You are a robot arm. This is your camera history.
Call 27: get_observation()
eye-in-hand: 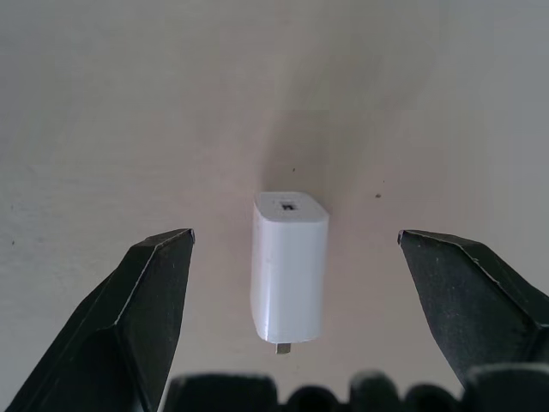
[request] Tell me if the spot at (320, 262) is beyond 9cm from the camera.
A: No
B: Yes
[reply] B
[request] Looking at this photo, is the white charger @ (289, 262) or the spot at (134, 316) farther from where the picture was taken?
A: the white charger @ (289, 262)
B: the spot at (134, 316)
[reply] A
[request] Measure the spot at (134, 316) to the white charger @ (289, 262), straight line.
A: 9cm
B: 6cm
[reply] B
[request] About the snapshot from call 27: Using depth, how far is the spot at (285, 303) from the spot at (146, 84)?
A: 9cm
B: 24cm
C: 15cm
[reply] A
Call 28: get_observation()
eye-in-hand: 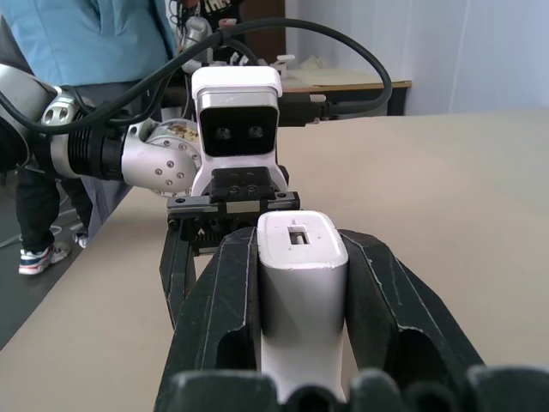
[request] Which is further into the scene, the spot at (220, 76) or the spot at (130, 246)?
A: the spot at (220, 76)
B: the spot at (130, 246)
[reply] B
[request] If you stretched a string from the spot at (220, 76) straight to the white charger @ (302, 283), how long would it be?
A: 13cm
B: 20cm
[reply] A
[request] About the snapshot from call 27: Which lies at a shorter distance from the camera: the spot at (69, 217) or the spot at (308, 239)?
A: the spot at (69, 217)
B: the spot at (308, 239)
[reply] B
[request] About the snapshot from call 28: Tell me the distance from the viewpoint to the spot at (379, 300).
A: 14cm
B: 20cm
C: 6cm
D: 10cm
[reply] C
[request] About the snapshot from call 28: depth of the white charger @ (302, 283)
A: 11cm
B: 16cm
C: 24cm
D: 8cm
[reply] D
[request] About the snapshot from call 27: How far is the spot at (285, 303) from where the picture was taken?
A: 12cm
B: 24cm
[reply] A
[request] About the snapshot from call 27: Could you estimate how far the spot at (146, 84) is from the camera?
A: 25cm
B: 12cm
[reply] B
